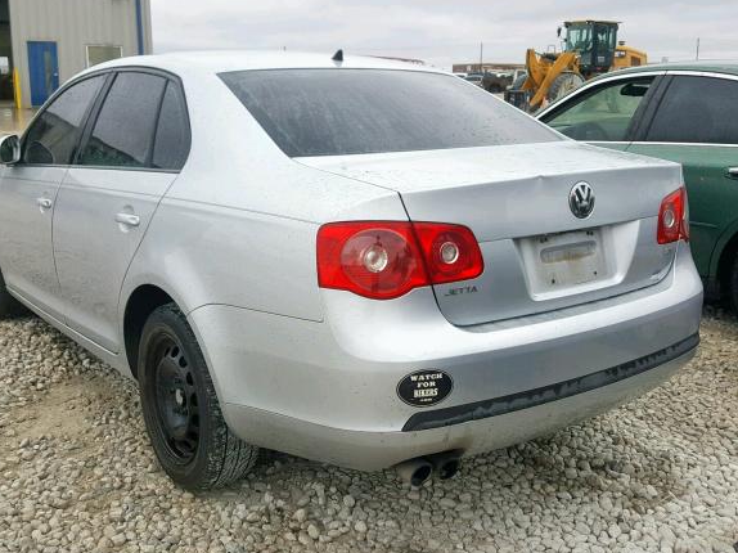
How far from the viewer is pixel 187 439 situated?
9.39 feet

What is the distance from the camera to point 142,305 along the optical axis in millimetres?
3006

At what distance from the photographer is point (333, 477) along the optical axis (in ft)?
9.93

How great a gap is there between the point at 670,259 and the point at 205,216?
1602 millimetres

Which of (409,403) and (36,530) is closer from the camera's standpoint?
(409,403)

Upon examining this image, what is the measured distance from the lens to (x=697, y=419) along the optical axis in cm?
358

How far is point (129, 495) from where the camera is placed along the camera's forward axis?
292 centimetres

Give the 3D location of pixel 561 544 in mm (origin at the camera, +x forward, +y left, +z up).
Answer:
(2620, -625, -871)

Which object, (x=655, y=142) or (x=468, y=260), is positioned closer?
(x=468, y=260)

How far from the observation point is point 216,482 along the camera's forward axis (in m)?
2.79

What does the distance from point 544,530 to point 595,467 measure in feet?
1.75

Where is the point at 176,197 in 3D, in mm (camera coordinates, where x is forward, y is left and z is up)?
(2732, 652, 268)

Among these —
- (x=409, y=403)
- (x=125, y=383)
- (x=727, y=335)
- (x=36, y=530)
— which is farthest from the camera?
(x=727, y=335)

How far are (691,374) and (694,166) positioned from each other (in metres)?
1.25

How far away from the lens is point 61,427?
11.4ft

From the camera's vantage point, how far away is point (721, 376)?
161 inches

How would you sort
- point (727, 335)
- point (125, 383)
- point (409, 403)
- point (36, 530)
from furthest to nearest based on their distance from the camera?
point (727, 335) → point (125, 383) → point (36, 530) → point (409, 403)

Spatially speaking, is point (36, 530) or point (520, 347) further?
point (36, 530)

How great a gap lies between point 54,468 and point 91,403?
25.6 inches

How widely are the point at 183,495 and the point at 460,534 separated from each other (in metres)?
1.01

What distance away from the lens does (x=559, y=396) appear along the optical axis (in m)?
2.36

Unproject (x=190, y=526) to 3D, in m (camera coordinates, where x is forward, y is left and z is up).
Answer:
(2.72, 0.60, -0.84)

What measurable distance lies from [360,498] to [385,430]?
0.81 meters
